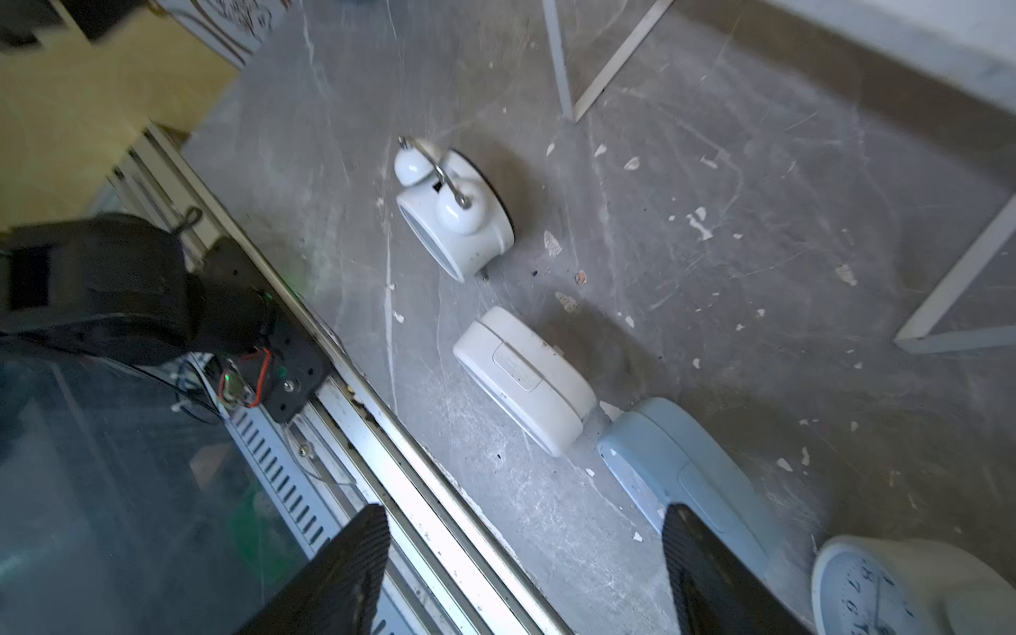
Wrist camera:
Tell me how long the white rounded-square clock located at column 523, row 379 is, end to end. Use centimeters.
8.7 cm
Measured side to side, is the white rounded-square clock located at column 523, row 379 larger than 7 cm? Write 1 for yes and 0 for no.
0
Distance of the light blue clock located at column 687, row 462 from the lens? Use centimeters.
17.1 cm
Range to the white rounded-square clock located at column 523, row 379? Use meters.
0.199 m
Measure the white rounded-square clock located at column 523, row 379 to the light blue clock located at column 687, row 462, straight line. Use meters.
0.089 m
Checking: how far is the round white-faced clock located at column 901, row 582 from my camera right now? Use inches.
7.1 in
